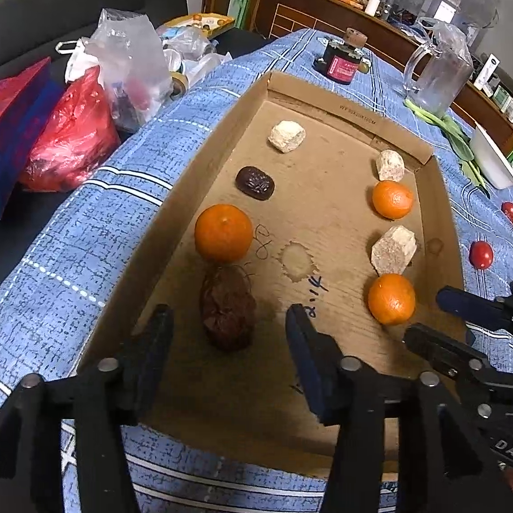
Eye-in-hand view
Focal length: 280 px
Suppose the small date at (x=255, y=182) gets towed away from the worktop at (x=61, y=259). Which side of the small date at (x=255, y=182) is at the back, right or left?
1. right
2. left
2.

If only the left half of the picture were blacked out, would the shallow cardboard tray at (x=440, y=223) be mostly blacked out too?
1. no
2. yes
1.

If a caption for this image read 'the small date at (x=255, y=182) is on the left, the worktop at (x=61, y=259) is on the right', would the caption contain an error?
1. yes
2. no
1.

